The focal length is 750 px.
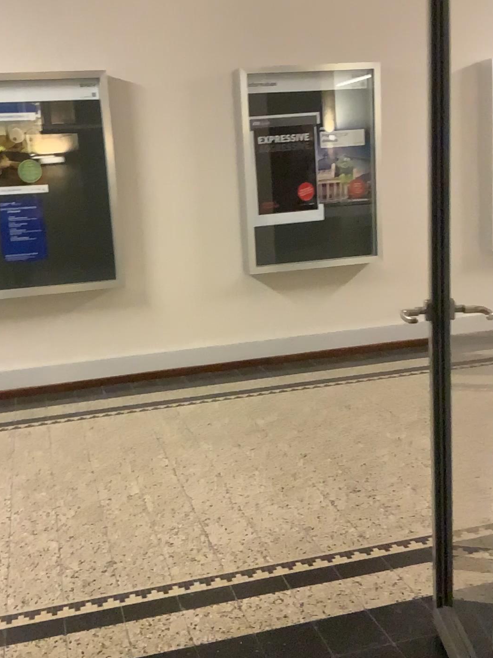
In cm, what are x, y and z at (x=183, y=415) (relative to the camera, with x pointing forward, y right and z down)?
(467, -39, 54)

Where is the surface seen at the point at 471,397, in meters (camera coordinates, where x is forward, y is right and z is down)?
(3.50, 1.03, 0.31)

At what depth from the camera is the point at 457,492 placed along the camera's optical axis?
3057mm

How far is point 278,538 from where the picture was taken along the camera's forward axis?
311 centimetres

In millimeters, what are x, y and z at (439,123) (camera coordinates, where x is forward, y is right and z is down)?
(2129, 552, -585)

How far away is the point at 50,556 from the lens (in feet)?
9.88

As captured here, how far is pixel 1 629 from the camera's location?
8.35 feet

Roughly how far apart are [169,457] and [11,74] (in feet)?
9.09

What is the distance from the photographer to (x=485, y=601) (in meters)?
2.48

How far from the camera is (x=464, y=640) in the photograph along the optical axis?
2.22 meters

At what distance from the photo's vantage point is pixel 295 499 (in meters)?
3.46

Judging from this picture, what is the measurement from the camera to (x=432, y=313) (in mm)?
2288

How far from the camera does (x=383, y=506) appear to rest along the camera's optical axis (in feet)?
11.0

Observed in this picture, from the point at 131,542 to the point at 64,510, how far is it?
0.48 m
